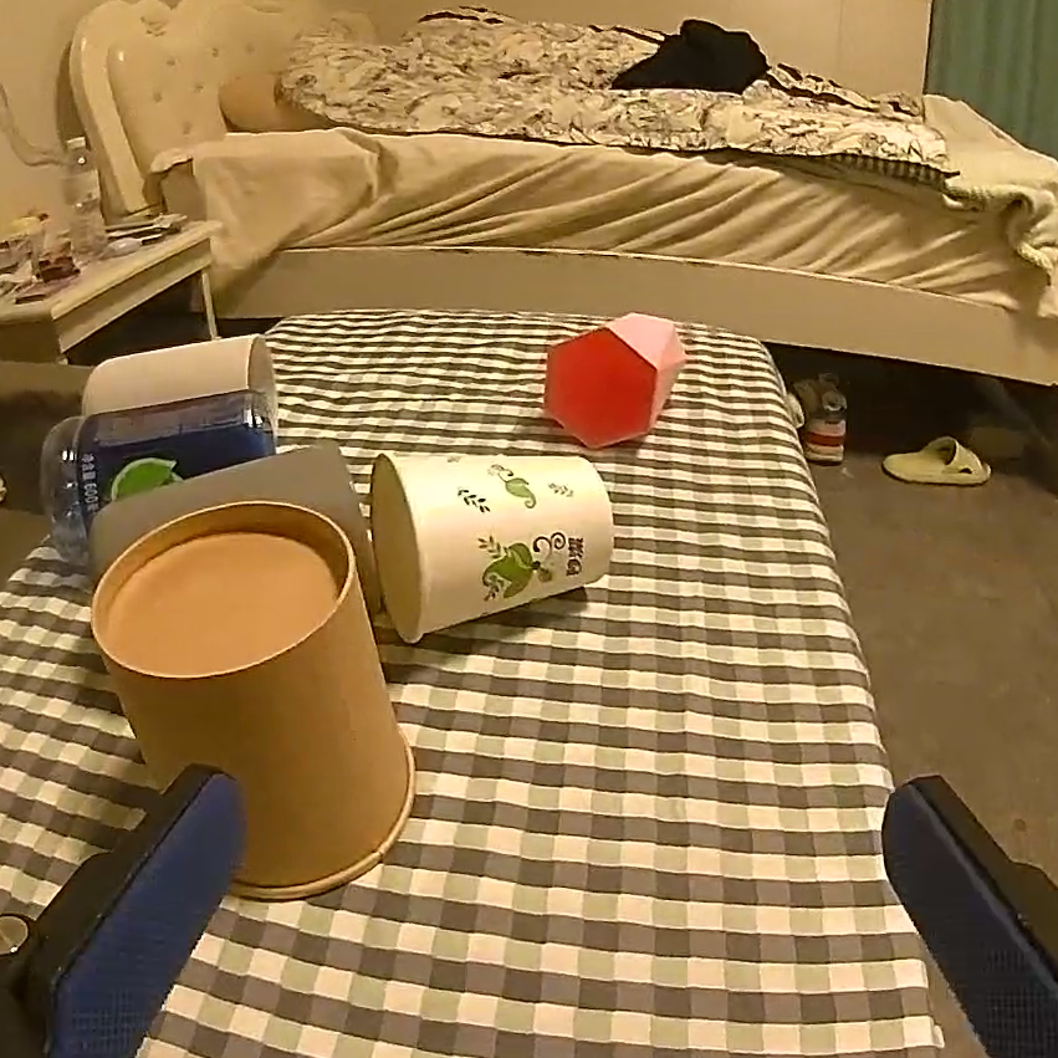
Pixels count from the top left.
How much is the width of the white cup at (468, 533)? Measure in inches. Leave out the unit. 2.2
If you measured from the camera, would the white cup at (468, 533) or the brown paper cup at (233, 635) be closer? brown paper cup
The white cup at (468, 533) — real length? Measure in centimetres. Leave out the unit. 8.9
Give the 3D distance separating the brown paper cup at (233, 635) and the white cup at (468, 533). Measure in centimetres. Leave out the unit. 10.2
